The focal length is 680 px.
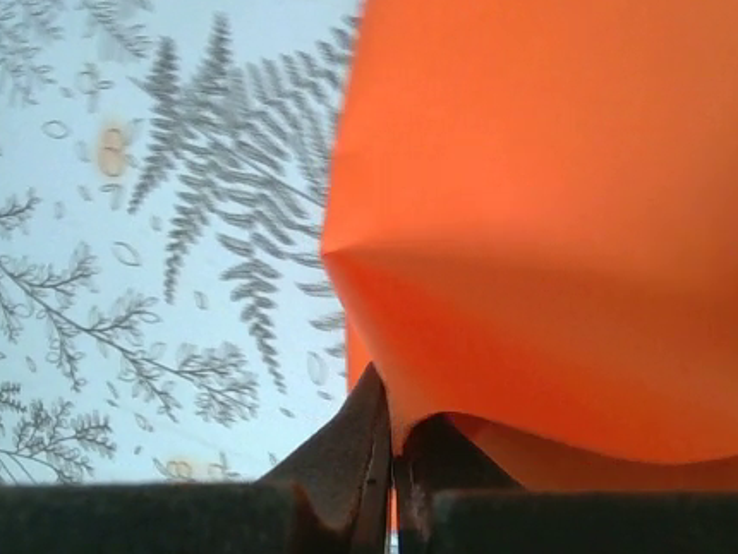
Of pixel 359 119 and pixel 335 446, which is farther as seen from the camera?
pixel 359 119

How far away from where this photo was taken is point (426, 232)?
0.494 feet

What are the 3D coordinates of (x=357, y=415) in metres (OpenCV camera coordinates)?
(-0.002, 0.023, 0.109)

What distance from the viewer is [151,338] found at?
0.199m

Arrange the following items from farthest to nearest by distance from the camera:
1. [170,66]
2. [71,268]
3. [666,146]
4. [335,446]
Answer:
1. [71,268]
2. [170,66]
3. [666,146]
4. [335,446]

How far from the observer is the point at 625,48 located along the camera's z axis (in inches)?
5.00

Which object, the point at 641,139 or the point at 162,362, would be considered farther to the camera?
the point at 162,362

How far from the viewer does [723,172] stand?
4.75 inches

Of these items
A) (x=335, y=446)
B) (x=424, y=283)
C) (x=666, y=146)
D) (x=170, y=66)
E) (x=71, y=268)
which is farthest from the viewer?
(x=71, y=268)

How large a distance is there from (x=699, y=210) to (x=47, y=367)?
198mm

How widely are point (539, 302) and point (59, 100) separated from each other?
0.509ft

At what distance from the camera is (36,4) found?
0.205 meters

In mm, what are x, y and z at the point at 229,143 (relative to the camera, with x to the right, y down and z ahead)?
(-36, -35, 177)

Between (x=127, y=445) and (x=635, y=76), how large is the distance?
0.572 feet

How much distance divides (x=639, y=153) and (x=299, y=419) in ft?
0.345

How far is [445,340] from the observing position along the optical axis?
14.7 cm

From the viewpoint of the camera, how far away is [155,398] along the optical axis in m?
0.201

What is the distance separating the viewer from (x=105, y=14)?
19.3cm

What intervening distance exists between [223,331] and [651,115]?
0.392ft

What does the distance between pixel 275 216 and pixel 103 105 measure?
6.7cm

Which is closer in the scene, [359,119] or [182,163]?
[359,119]

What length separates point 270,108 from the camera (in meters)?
0.170

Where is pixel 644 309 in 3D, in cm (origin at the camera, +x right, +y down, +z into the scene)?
(5.4, 0.6, 13.0)
